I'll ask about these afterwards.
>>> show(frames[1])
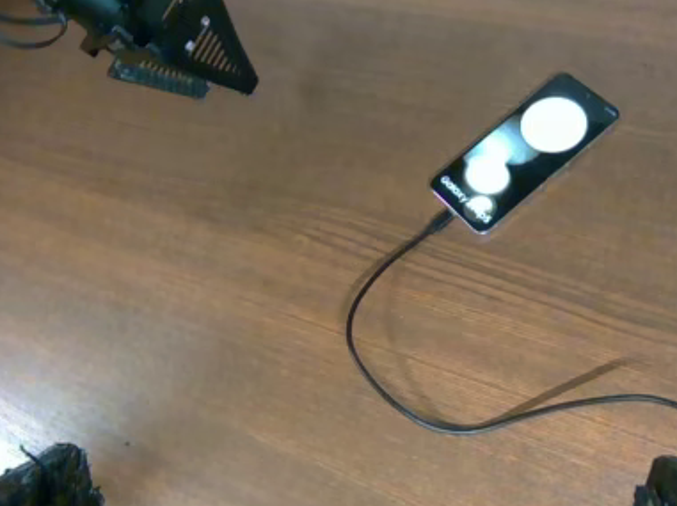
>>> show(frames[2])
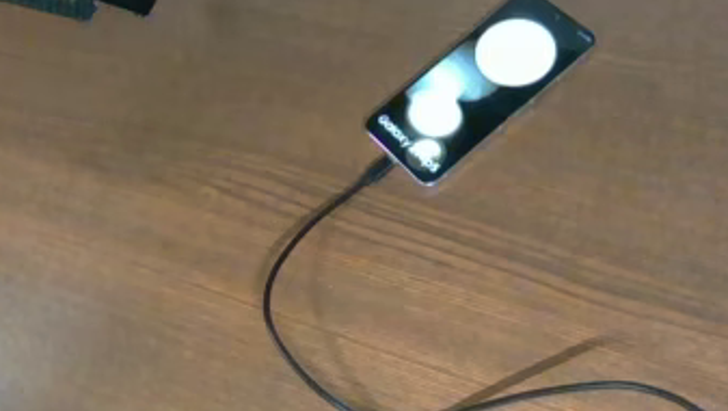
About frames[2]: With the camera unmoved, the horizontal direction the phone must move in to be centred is left.
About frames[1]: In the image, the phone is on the right.
